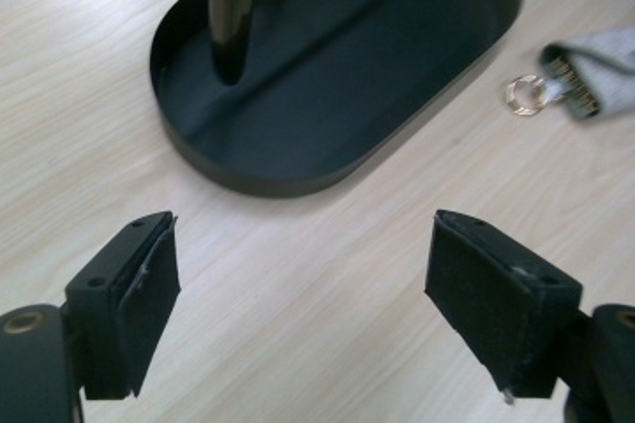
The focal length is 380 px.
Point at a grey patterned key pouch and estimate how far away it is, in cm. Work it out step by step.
Pixel: (590, 62)
Edges: (569, 39), (582, 119)
Apparent size = √((582 − 569)² + (119 − 39)²) = 81 px
Physical size ≈ 5.7 cm
Depth = focal length × physical size ÷ apparent size = 380 × 5.7 ÷ 81 = 26.7 cm
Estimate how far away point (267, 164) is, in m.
0.238
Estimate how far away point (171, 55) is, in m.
0.254
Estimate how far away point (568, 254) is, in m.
0.240
